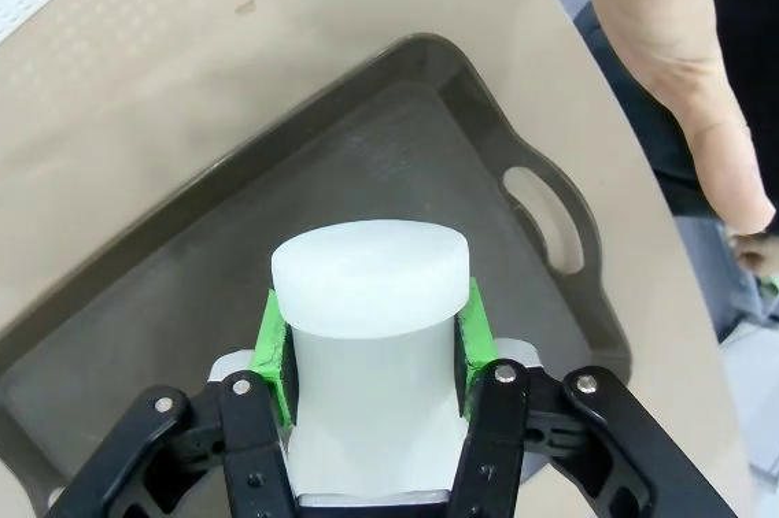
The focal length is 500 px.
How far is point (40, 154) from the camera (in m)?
0.254
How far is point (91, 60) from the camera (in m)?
0.258
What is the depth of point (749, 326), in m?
1.375
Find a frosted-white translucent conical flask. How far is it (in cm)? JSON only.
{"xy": [373, 292], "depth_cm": 11.0}
